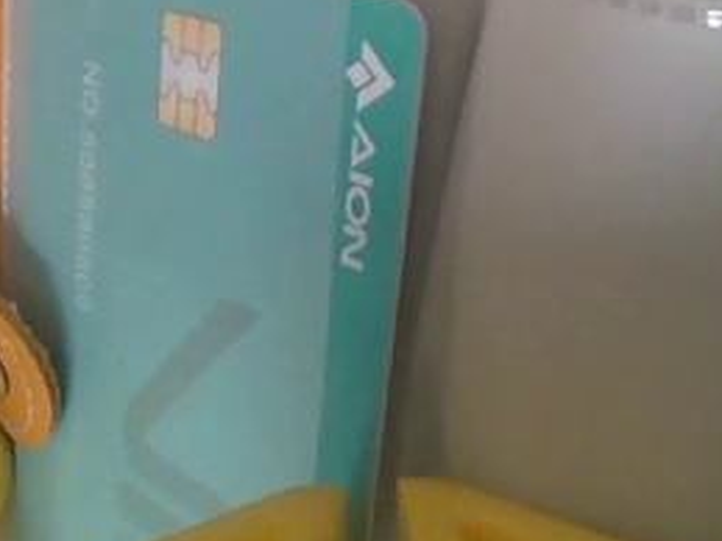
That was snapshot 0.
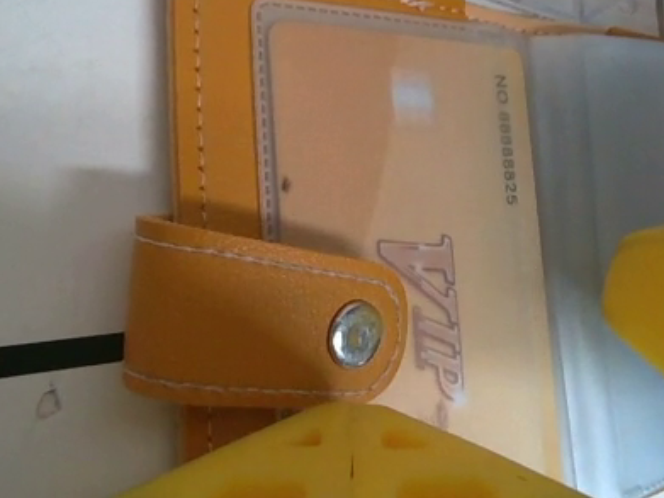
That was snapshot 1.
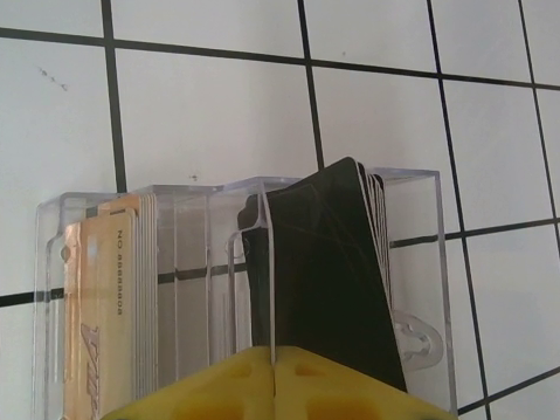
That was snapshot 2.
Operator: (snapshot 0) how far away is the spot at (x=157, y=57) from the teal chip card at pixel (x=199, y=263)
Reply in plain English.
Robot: Measured in 3D, the distance from the teal chip card at pixel (x=199, y=263) to the spot at (x=157, y=57) is 20 mm.
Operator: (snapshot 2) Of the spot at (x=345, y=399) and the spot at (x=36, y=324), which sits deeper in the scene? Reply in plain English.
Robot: Comparing how far the spot at (x=345, y=399) and the spot at (x=36, y=324) are from the camera, the farther is the spot at (x=36, y=324).
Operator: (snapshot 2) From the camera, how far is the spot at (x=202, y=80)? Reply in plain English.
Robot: The estimated depth of the spot at (x=202, y=80) from the camera is 207 mm.
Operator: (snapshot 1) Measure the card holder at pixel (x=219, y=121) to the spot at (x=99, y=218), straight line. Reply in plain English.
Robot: The card holder at pixel (x=219, y=121) and the spot at (x=99, y=218) sit about 22 mm from each other.
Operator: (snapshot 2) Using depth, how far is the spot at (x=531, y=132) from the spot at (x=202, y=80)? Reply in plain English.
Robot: The 3D distance between the spot at (x=531, y=132) and the spot at (x=202, y=80) comes to 247 mm.
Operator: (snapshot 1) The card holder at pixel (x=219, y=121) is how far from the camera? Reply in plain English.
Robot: The card holder at pixel (x=219, y=121) sits 98 mm from the camera.
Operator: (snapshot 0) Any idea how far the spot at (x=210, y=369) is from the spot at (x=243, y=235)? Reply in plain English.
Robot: The vector from the spot at (x=210, y=369) to the spot at (x=243, y=235) has a length of 14 mm.
